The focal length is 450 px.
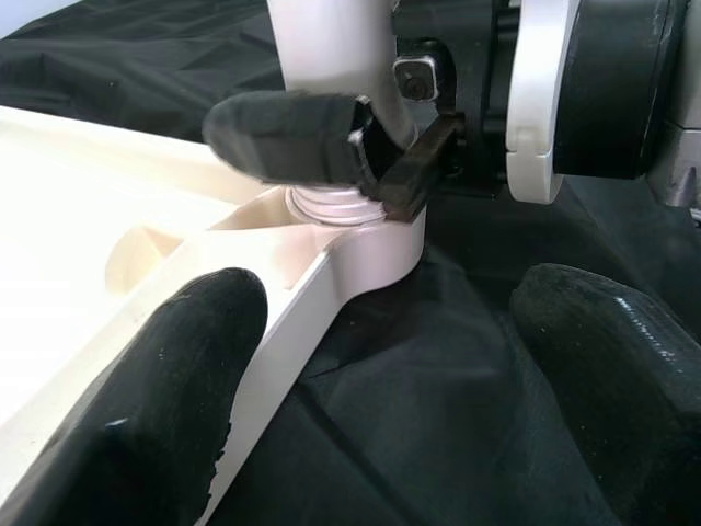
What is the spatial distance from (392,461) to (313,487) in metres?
0.028

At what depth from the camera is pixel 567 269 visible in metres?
0.086

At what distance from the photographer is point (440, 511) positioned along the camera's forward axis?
0.451ft

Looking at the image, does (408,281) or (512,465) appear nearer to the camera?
(512,465)

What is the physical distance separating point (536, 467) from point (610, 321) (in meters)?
0.093

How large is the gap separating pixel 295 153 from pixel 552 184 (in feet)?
0.234

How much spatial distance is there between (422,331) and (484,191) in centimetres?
7.3

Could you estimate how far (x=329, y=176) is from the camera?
120mm

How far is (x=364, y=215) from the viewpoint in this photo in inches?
6.30

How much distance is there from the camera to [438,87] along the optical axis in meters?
0.120

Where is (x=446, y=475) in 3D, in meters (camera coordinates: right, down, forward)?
(0.030, 0.070, 0.145)

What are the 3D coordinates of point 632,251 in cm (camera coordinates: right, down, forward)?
(12.0, -0.4, 19.1)

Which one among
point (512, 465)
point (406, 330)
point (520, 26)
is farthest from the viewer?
point (406, 330)

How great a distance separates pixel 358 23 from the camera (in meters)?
0.126

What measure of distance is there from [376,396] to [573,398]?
0.326 ft

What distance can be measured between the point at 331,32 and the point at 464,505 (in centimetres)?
14.7

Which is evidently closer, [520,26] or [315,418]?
[520,26]

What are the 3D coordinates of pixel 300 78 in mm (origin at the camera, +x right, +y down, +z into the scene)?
(-17, -57, 139)

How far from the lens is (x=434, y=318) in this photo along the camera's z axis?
0.624ft

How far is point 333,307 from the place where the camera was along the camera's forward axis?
18.1 cm

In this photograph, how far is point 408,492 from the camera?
14.3cm

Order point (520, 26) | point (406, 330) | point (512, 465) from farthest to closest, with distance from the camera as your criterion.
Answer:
point (406, 330) → point (512, 465) → point (520, 26)
